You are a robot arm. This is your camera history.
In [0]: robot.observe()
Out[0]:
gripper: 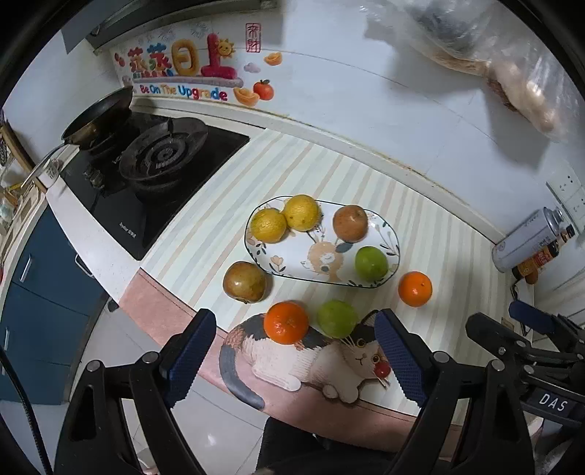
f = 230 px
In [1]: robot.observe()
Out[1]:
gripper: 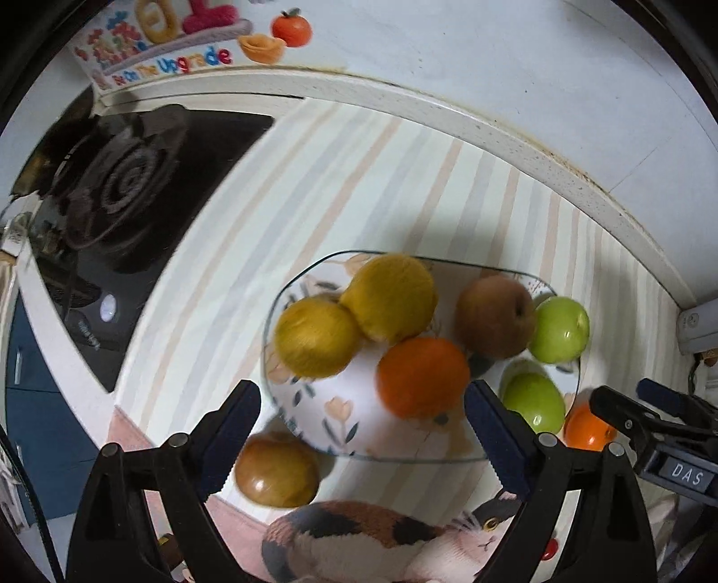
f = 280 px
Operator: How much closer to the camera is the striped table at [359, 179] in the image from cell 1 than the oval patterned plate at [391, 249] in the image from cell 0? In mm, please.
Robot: 124 mm.
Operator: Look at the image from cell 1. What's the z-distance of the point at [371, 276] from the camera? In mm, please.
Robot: 176 mm.
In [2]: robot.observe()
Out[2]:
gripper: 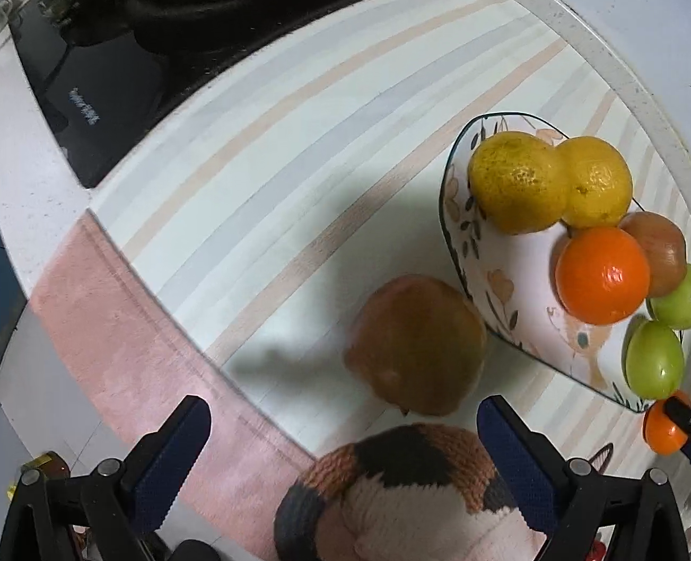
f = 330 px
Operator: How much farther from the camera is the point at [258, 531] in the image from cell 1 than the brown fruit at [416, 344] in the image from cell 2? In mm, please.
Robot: 67 mm.
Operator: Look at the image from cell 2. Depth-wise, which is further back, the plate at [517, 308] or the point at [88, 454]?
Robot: The point at [88, 454].
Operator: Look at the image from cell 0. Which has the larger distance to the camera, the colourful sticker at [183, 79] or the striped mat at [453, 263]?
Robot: The colourful sticker.
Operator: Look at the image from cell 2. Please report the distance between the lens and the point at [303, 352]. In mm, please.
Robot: 171 mm.
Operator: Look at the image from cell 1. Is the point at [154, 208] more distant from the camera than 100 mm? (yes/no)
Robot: Yes.
